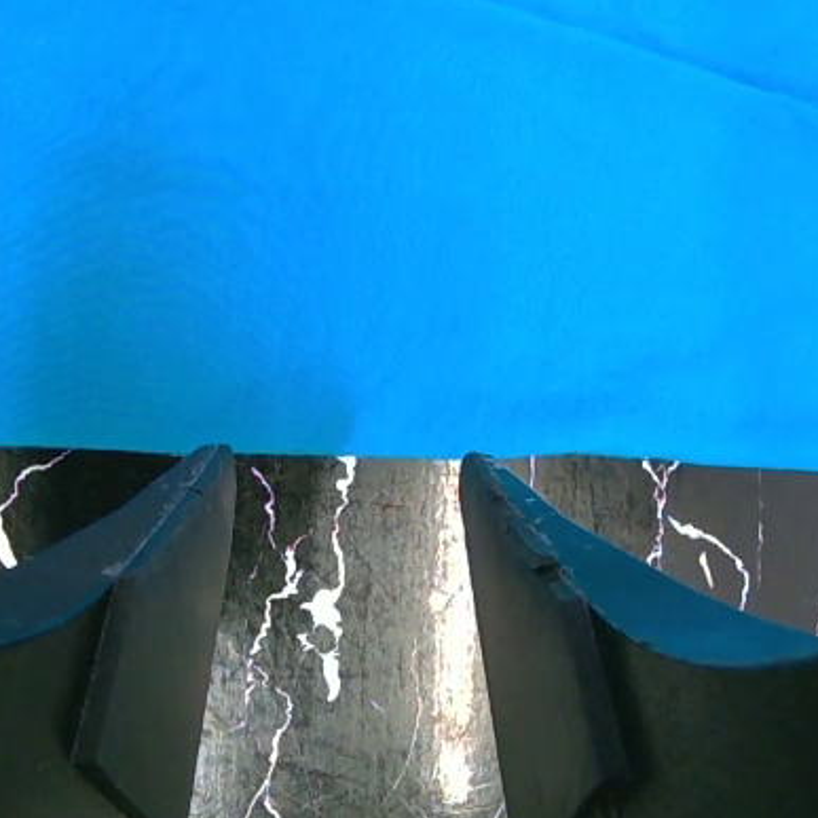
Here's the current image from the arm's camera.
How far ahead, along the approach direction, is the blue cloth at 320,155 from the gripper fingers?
8.5 cm or so.
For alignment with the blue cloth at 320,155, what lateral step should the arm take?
Something like 0.8 cm left.
